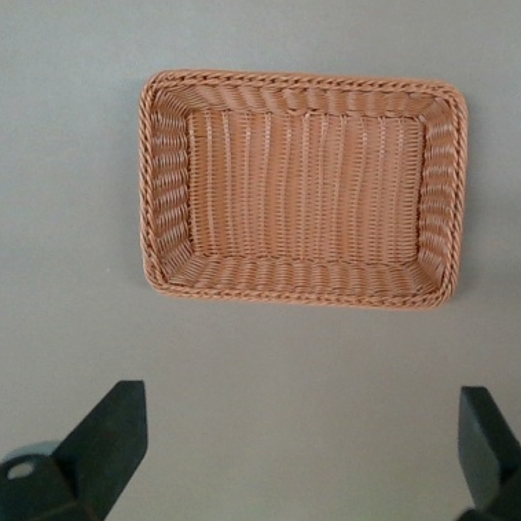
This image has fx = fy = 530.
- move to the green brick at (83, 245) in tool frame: Not found.
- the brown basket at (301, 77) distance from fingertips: 440 mm.
